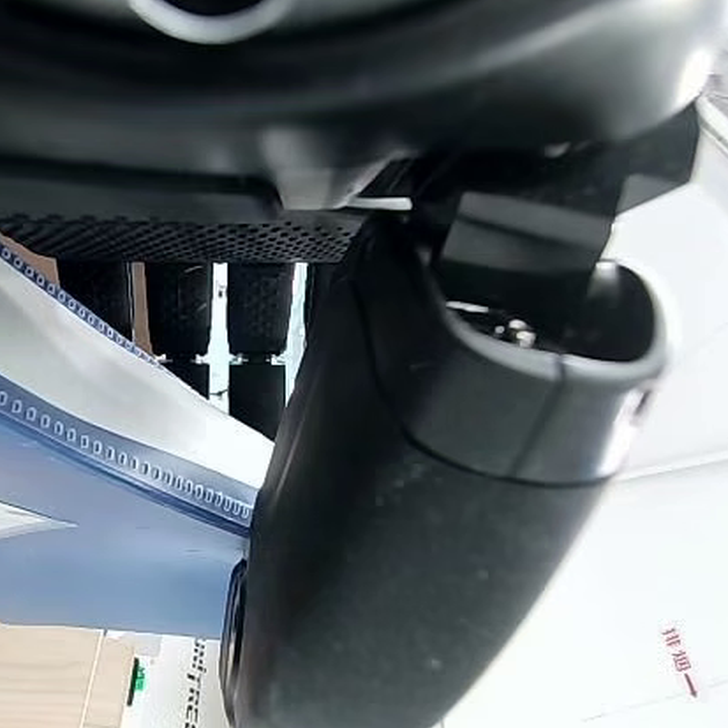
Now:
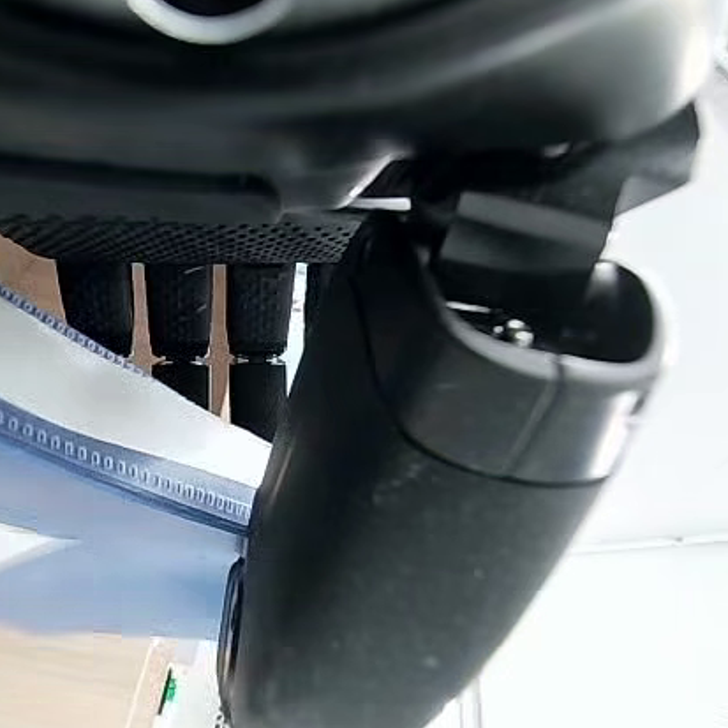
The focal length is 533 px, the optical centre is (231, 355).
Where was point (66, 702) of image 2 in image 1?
[15, 719]
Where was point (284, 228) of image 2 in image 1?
on the gripper
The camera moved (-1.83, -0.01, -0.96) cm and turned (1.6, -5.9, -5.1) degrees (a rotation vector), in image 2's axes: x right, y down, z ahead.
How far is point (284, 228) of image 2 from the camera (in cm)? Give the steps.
In image 1: it moves with the camera, so can't triangulate
Depth by eye ≈ 10.2 cm
